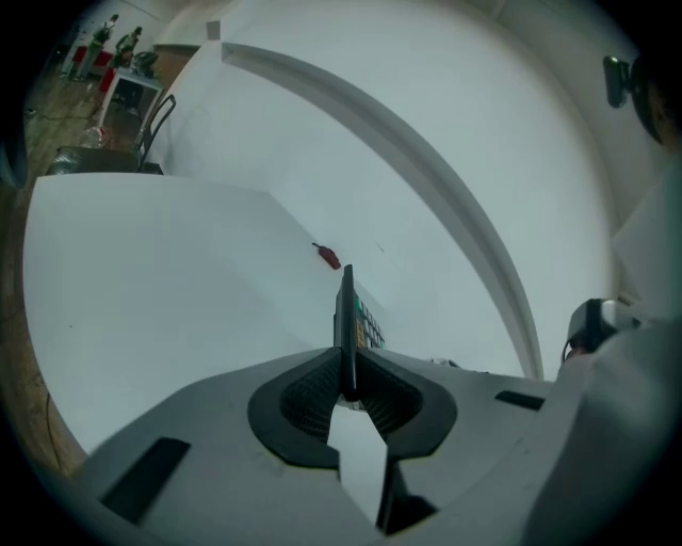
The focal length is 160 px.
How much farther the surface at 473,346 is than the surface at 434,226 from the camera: 14.3 centimeters.
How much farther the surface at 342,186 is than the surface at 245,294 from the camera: 40.9 centimeters.
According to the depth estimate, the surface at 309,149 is 68.3 centimeters from the camera.
